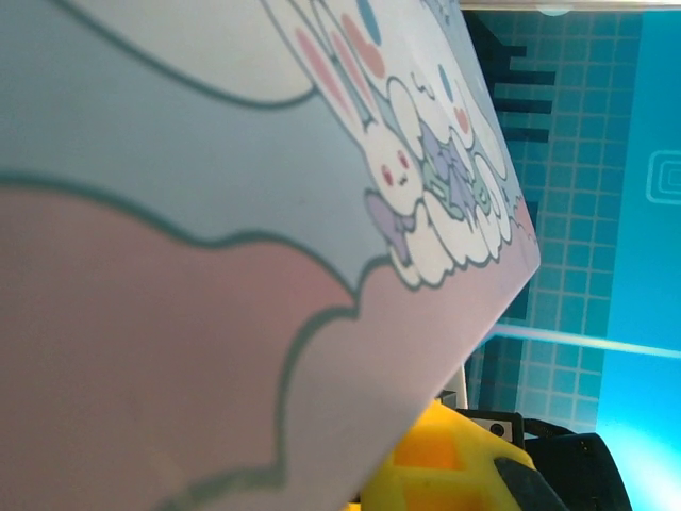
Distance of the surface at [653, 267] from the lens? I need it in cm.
Its depth is about 57.1 cm.

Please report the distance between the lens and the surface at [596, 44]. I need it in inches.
The depth is 23.5 in.

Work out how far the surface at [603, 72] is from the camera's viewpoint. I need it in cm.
That's 59.4 cm.

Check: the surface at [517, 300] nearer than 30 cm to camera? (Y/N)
N

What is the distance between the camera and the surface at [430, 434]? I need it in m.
Maybe 0.068 m.

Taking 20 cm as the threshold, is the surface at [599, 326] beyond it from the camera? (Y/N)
Y

